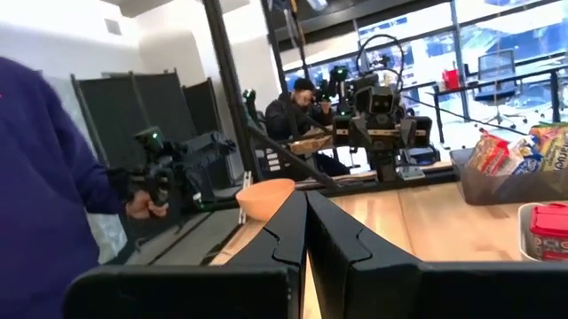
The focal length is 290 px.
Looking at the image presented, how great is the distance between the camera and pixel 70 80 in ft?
8.304

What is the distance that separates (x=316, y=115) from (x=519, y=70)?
3734mm

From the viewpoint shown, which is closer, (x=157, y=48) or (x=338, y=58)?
(x=157, y=48)

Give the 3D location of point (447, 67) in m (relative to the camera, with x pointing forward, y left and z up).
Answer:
(4.283, -2.470, 1.347)

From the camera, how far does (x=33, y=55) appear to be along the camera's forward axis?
288.1 cm

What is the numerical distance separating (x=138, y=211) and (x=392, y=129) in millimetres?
595

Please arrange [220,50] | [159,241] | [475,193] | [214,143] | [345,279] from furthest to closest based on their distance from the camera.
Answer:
1. [159,241]
2. [214,143]
3. [220,50]
4. [475,193]
5. [345,279]

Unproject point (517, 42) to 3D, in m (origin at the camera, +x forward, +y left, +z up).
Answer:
(3.977, -3.277, 1.599)

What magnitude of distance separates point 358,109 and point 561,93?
475.1 centimetres

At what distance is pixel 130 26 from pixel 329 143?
3.850 metres

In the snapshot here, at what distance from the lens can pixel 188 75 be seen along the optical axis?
3999mm

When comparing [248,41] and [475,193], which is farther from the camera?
[248,41]

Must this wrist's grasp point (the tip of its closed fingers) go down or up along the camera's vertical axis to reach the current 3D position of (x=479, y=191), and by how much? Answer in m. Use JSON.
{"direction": "down", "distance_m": 0.046}

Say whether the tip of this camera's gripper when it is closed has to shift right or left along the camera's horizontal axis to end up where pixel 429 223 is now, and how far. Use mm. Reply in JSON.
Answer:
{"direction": "right", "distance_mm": 259}

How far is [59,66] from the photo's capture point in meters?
3.095

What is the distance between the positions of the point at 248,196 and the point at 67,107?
8.159 feet

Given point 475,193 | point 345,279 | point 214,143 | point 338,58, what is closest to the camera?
point 345,279

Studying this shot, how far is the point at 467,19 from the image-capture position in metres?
4.107

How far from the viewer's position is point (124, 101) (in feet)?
9.601

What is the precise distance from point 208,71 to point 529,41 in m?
4.445

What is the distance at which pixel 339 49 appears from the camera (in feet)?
15.739

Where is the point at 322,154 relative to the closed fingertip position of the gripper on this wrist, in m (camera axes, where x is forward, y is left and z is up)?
(1.931, -0.272, 0.041)

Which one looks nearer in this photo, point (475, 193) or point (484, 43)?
point (475, 193)

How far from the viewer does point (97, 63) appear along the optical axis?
3.510 metres

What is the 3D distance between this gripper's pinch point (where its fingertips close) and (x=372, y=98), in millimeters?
507

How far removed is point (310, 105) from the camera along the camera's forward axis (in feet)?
7.042

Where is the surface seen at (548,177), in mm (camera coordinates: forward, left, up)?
(497, -462, -35)
